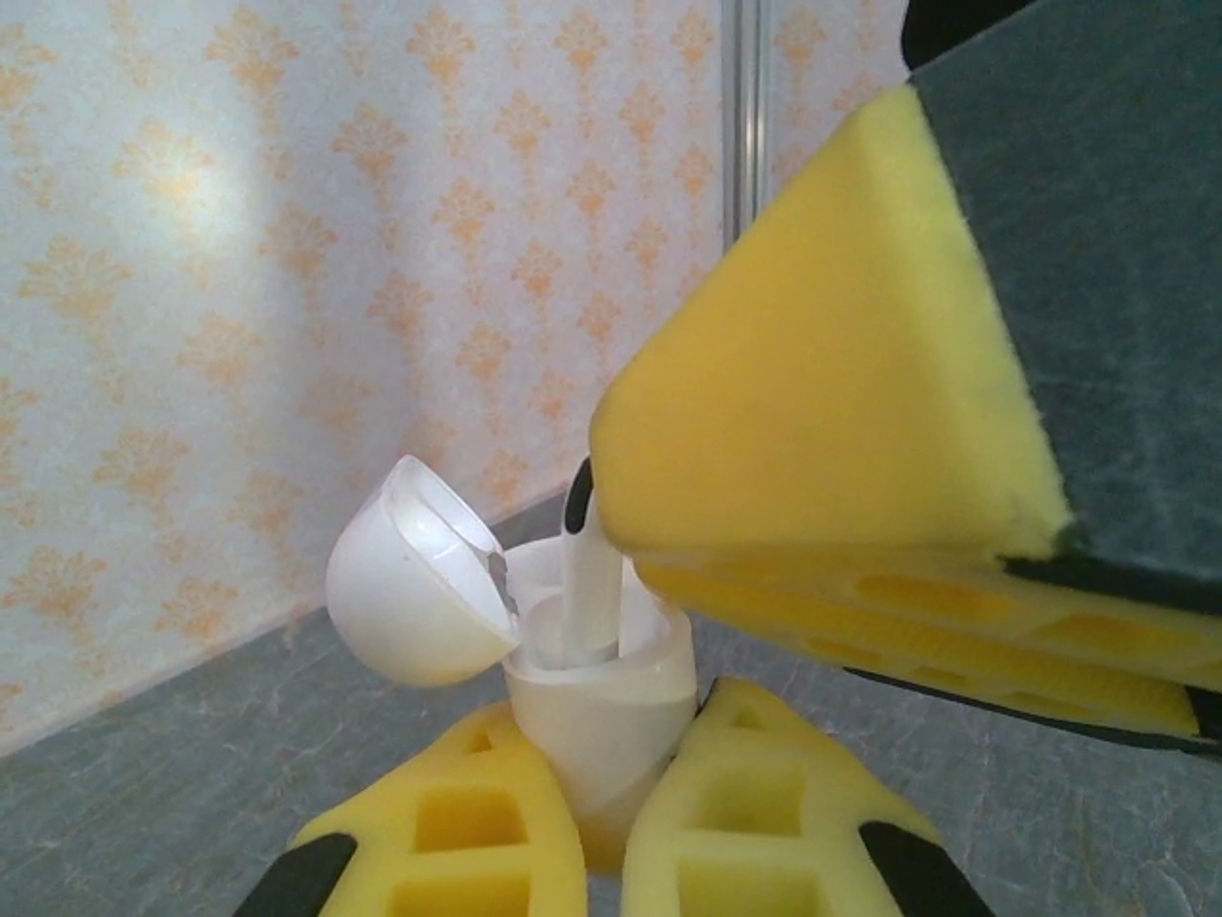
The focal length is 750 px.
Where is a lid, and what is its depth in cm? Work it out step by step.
Location: (422, 610)
Opposite edges: (351, 520), (494, 663)
Apparent span = √((494 - 351)² + (663 - 520)²) = 202 px
Real span ≈ 2.0 cm
Distance from the camera = focal length · real span / apparent span = 750 · 2.0 / 202 = 7.4 cm
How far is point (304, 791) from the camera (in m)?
0.451
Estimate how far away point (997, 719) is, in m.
0.465
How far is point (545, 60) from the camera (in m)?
0.640
